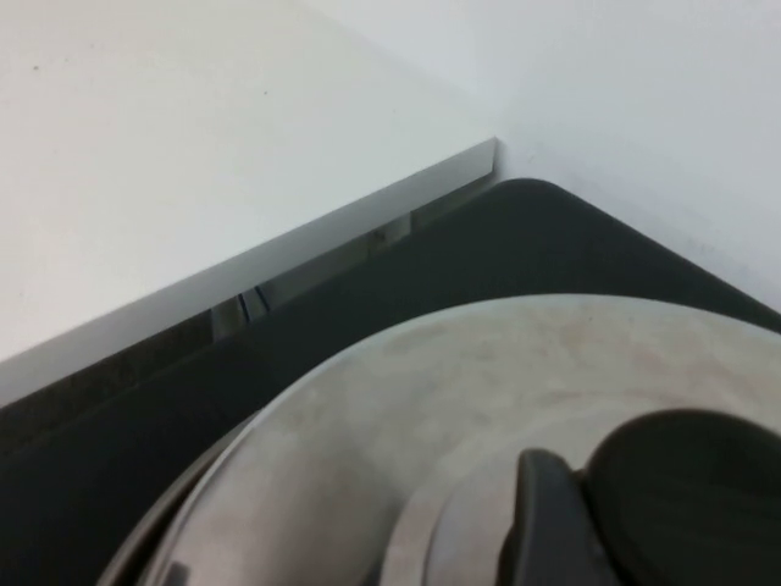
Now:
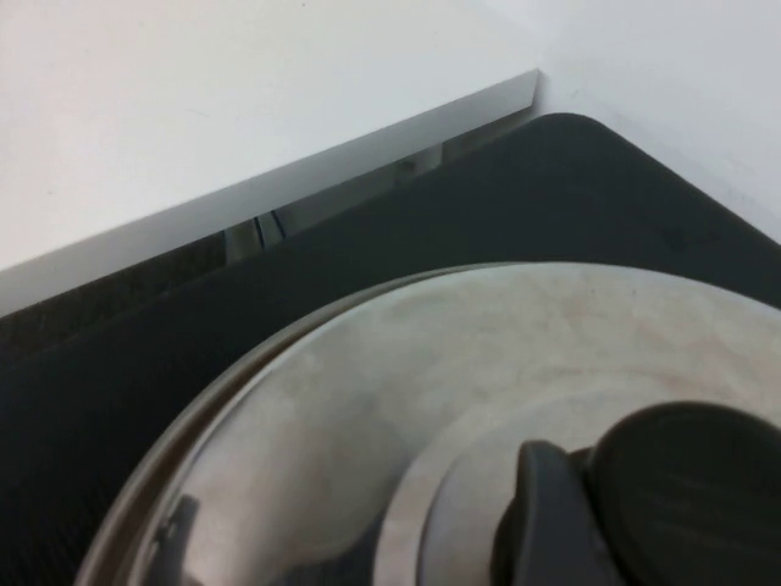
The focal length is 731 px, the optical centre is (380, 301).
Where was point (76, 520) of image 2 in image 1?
out of view
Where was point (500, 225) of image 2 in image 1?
[472, 285]
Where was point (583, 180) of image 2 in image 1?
[548, 237]
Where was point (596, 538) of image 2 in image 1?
on the gripper
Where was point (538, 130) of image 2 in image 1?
[503, 193]
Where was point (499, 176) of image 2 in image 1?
[469, 239]
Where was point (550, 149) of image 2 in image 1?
[515, 211]
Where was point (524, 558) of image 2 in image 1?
on the gripper
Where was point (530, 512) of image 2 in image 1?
on the gripper
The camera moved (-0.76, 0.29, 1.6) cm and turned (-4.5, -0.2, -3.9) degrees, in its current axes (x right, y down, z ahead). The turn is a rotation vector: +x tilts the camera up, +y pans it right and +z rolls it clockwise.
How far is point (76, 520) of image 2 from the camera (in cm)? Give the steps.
In image 1: out of view, so can't triangulate
Depth by eye ≈ 23.7 cm
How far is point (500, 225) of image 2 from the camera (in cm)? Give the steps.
In image 1: (472, 285)
Lens distortion: small
With the camera's turn undone = (472, 285) rotated by (4.5, 0.2, 3.9) degrees = (478, 234)
Disparity in x = 478 − 500 = -22 px
Pixels from centre = 478 − 380 = 98 px
Depth = (focal length × move right − pixels from centre × move ahead) ÷ disparity = (731 × (-0.76) − 98 × 1.6) ÷ (-22) = (-555.56 − 156.8) ÷ (-22) = -712.36 ÷ (-22) = 32.4 cm
